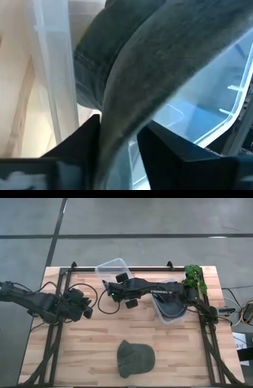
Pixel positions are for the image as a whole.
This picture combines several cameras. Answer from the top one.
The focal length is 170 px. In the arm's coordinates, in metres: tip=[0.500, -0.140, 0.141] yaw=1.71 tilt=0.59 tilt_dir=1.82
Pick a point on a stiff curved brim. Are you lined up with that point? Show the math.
Stiff curved brim: at (119, 105)
Spot straight below the gripper: (51, 82)
Error right in the picture ≈ -0.012 m, ignoring height (the point only appears right of the landing spot because of the viewpoint)
Error up in the picture ≈ 0.020 m, ignoring height (the point only appears below the landing spot because of the viewpoint)
Picture right, in the arm's axes = (cos(yaw), sin(yaw)) = (cos(1.71), sin(1.71)) = (-0.139, 0.990)
Picture up, in the arm's axes = (-sin(yaw), cos(yaw)) = (-0.990, -0.139)
Move = error right · picture right + error up · picture up = -0.012 · (-0.139, 0.990) + 0.020 · (-0.990, -0.139) = (-0.018, -0.015) m
Target = tip + move = (0.500, -0.140) + (-0.018, -0.015) = (0.482, -0.155) m
Distance to move = √((-0.018)² + (-0.015)²) = 0.023 m
Lined up (within 0.02 m)? 0.023 ≥ 0.02, so no
